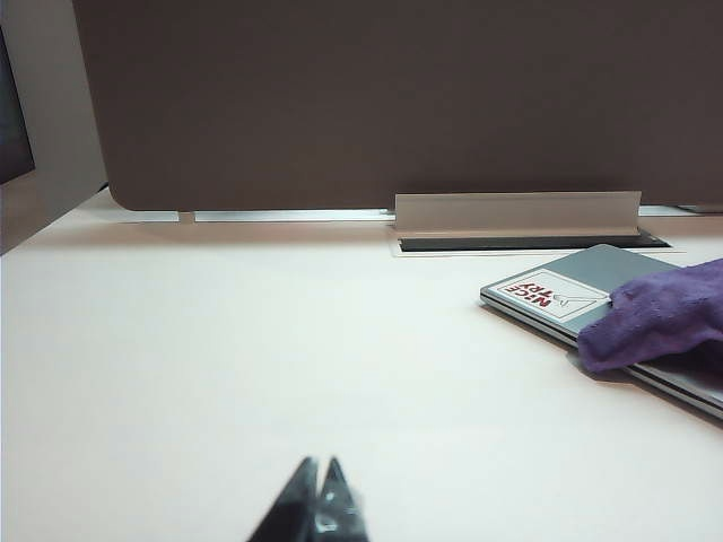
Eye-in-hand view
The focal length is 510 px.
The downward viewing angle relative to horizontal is 23 deg.
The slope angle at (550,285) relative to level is 1 deg.
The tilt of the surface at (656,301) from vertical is 59 deg.
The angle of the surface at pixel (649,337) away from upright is 20 deg.
